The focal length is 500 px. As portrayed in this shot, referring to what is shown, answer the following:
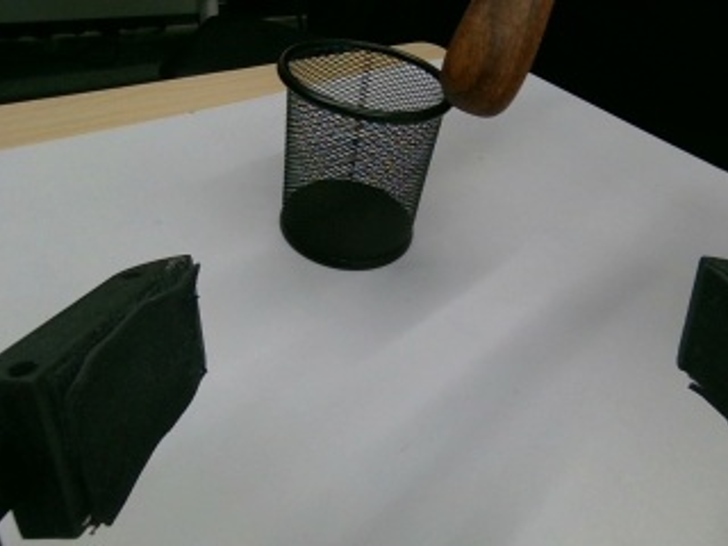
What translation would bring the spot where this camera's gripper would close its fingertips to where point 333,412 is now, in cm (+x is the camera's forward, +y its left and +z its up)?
(11.0, 3.3, -5.5)

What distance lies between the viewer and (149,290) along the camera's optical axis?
0.08 metres

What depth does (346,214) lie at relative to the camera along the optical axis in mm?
268

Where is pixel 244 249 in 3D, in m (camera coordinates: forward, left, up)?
(0.291, 0.068, 0.014)

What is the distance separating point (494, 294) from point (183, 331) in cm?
23.2

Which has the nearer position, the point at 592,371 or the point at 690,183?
the point at 592,371

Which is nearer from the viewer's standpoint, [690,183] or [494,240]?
[494,240]

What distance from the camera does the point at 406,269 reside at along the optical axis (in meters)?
0.30

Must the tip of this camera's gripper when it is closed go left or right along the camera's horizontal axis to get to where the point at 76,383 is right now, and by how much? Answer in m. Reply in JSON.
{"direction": "left", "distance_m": 0.055}

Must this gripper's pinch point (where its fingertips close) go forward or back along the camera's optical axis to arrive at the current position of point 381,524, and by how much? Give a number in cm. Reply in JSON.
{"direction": "forward", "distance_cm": 7.8}

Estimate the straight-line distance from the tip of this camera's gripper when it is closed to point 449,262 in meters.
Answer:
0.20

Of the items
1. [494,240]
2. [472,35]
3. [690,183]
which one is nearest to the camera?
[472,35]

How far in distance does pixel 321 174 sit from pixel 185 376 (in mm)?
179

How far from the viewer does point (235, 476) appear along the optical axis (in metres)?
0.20

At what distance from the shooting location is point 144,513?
0.18 meters

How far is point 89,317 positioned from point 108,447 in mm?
18

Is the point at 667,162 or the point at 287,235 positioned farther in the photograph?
the point at 667,162

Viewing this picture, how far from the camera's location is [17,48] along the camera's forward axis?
5.758 feet

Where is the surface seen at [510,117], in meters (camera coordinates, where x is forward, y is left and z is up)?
(0.480, -0.146, 0.155)

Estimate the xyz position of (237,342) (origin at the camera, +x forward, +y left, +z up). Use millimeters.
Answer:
(243, 60, -33)

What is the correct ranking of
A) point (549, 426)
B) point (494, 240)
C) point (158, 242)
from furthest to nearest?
point (494, 240), point (158, 242), point (549, 426)

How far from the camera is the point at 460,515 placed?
0.640 ft

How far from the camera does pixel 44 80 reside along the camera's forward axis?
1.64 m

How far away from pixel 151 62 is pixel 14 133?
1688 mm

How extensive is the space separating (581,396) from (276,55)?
39.68 inches

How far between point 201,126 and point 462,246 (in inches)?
8.53

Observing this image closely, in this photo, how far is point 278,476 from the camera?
0.20 metres
